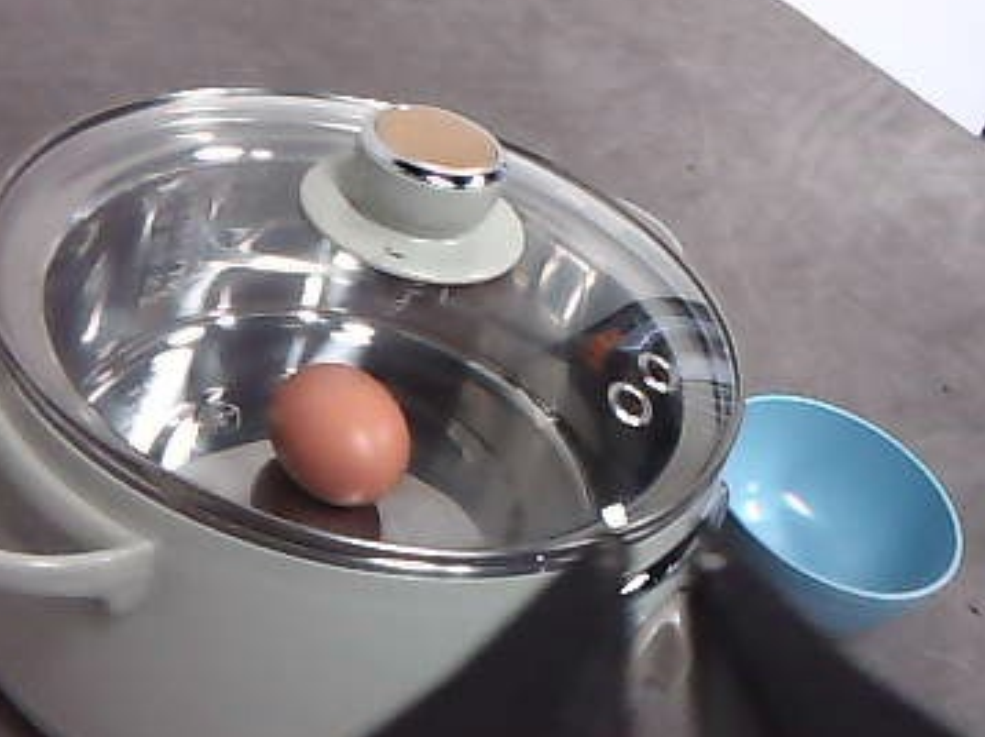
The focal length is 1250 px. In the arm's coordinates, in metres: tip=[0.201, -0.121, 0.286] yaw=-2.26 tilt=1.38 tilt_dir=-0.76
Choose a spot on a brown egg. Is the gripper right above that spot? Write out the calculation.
Brown egg: pixel (339, 433)
Where the gripper would land: below the picture
Gap right in the picture: about -0.048 m
Gap up in the picture: about 0.241 m
Picture right, in the arm's axes = (cos(yaw), sin(yaw)) = (cos(-2.26), sin(-2.26)) = (-0.636, -0.772)
Picture up, in the arm's axes = (-sin(yaw), cos(yaw)) = (0.772, -0.636)
Move = gap right * picture right + gap up * picture up = -0.048 * (-0.636, -0.772) + 0.241 * (0.772, -0.636) = (0.217, -0.116) m
Goal = tip + move = (0.201, -0.121) + (0.217, -0.116) = (0.418, -0.237) m
Length of the move = sqrt(0.217^2 + (-0.116)^2) = 0.246 m
Lined up (within 0.02 m)? 0.246 >= 0.02, so no
